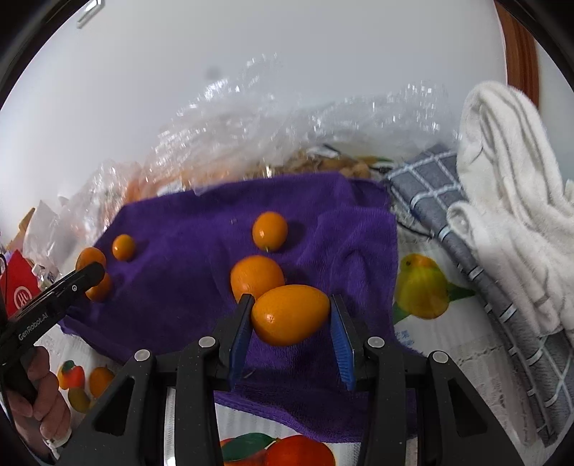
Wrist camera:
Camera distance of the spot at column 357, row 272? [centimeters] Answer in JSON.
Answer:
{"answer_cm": 13.3}
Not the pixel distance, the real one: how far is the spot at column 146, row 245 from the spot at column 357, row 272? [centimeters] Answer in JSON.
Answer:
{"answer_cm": 25.5}
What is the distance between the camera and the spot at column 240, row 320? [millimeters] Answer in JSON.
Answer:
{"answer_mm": 92}
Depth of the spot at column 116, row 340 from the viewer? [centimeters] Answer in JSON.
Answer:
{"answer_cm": 14.9}
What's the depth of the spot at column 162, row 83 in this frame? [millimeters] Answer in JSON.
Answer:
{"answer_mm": 245}
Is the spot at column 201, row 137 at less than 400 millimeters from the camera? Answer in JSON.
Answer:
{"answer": true}
